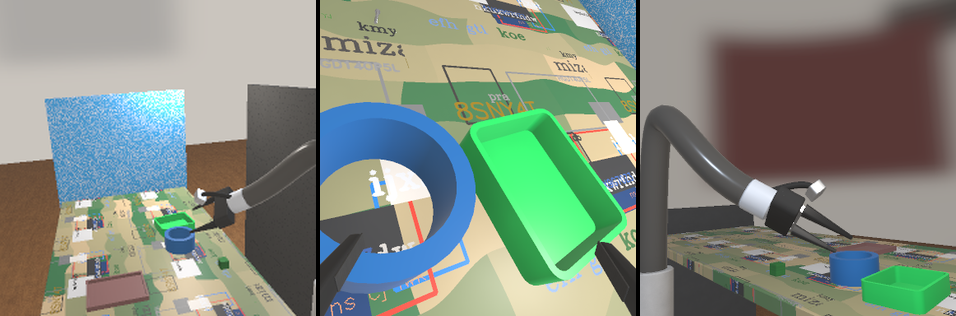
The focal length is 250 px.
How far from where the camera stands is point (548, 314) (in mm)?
179

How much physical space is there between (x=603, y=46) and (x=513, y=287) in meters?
0.51

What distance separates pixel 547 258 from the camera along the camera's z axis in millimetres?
164

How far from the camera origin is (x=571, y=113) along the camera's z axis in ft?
1.08

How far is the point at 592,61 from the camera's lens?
0.45 m

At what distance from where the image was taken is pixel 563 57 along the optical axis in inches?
15.97

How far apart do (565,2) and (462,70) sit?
421 mm

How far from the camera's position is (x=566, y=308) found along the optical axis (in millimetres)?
188

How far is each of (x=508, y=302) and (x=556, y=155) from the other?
0.468 ft

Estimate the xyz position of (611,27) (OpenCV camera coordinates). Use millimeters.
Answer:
(284, -277, 544)

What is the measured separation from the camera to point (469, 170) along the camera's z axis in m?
0.15

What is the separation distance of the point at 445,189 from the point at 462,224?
34 mm

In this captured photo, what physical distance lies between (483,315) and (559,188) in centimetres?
13.2

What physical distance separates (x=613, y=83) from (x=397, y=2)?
0.36 meters

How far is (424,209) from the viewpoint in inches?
7.06

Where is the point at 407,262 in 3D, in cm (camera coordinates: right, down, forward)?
(-3.2, 4.7, 11.3)

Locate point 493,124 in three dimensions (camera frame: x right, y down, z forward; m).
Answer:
(0.013, -0.027, 0.209)

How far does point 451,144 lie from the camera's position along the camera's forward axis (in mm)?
158
